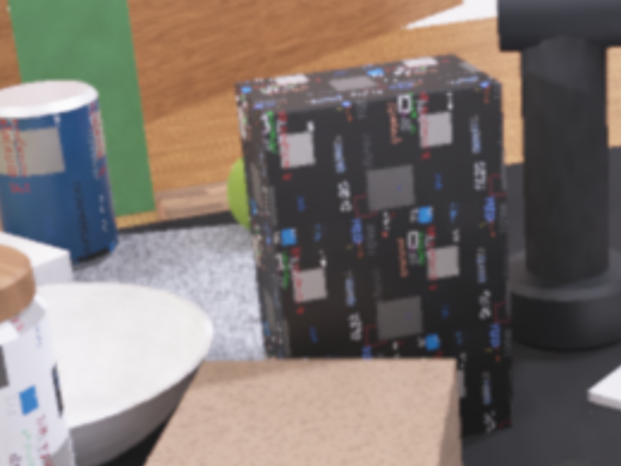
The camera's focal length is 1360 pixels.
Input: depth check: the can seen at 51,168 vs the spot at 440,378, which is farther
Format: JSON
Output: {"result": "can seen at 51,168"}
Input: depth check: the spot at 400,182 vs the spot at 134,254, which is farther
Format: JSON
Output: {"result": "spot at 134,254"}
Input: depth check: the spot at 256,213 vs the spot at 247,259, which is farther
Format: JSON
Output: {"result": "spot at 247,259"}
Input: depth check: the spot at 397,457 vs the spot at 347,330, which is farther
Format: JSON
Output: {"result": "spot at 347,330"}
